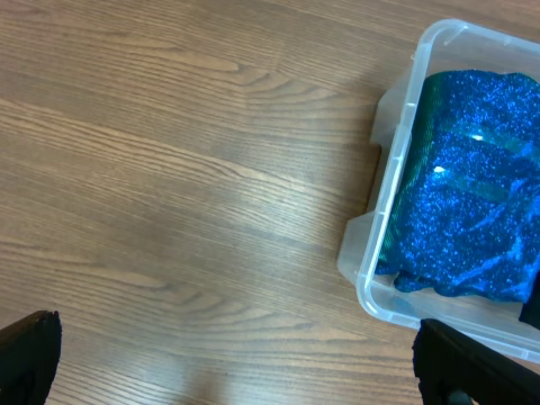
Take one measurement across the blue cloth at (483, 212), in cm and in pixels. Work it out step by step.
True size ≈ 20.6 cm
Edges: (463, 293), (519, 74)
Apparent size = √((519 − 463)² + (293 − 74)²) = 226 px
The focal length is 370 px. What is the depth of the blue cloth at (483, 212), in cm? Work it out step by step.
Depth = focal length × true size ÷ apparent size = 370 × 20.6 ÷ 226 = 33.7 cm
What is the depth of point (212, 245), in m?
0.450
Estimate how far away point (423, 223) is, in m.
0.332
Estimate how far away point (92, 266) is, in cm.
44.7
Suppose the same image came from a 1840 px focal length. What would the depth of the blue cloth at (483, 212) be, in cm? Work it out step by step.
Depth = focal length × true size ÷ apparent size = 1840 × 20.6 ÷ 226 = 167.7 cm
